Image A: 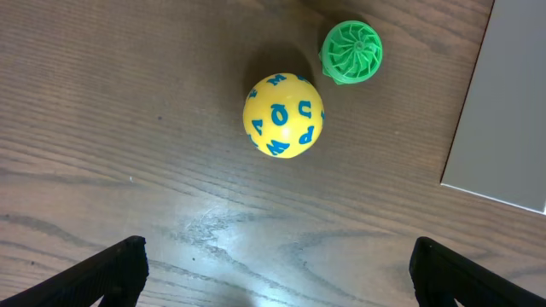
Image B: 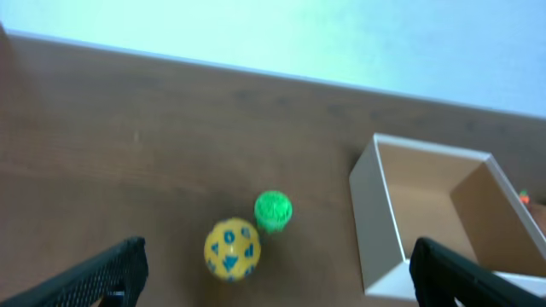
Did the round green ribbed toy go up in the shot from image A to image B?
no

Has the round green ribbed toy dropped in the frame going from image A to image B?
yes

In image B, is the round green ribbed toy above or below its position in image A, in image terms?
below

